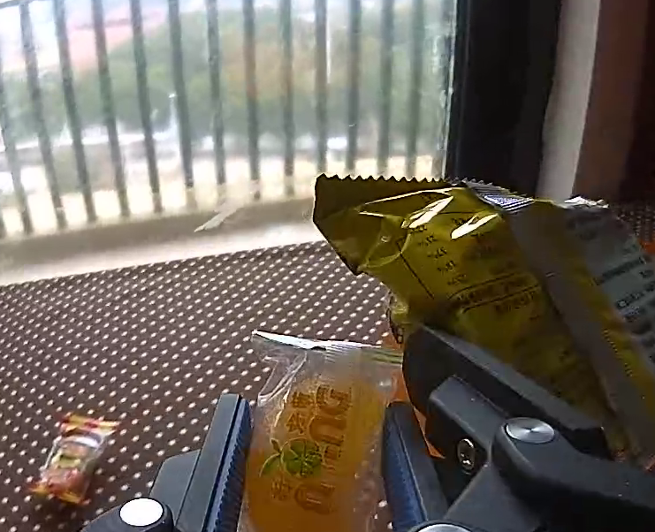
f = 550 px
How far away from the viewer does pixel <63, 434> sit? approx. 30.2 centimetres
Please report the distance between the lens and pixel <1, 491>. approx. 26.4 centimetres
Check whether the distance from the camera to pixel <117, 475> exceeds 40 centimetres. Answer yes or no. no
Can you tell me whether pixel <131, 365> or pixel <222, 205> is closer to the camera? pixel <131, 365>
